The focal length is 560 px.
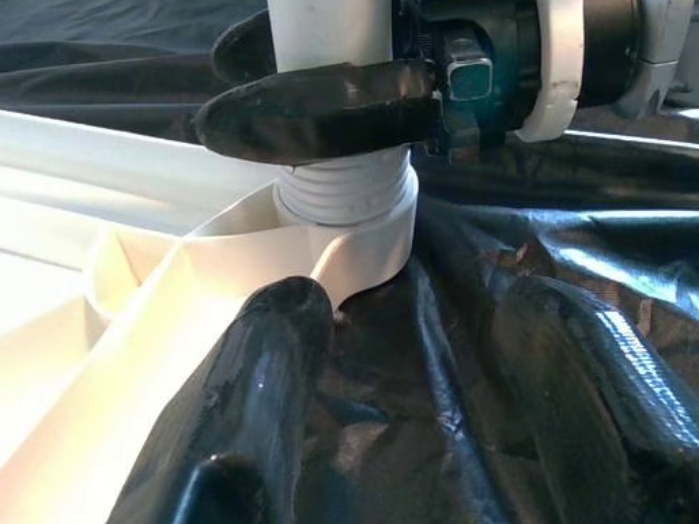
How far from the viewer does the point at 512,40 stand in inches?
5.45

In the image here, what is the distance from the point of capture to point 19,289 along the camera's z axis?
18.2 centimetres

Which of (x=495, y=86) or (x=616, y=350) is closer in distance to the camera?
(x=616, y=350)

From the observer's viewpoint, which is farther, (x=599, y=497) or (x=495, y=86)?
(x=495, y=86)

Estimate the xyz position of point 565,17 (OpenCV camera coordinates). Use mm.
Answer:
(55, -62, 135)

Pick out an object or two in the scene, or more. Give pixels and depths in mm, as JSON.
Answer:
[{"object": "socket", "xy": [381, 245], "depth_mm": 175}]

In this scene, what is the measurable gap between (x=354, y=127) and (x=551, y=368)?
0.081 meters

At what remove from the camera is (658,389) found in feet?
0.208

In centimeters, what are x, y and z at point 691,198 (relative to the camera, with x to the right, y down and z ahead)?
(13.4, -2.5, 20.9)

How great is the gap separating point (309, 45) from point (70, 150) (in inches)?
4.79

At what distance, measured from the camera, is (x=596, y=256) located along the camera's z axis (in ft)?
0.611

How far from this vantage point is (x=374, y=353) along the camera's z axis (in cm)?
16.0

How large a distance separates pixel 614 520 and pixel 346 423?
9.1 centimetres

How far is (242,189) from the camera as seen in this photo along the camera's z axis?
193mm

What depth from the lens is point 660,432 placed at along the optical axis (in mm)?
59

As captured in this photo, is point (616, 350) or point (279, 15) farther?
point (279, 15)

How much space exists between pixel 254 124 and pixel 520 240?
0.341ft

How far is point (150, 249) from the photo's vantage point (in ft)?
0.559
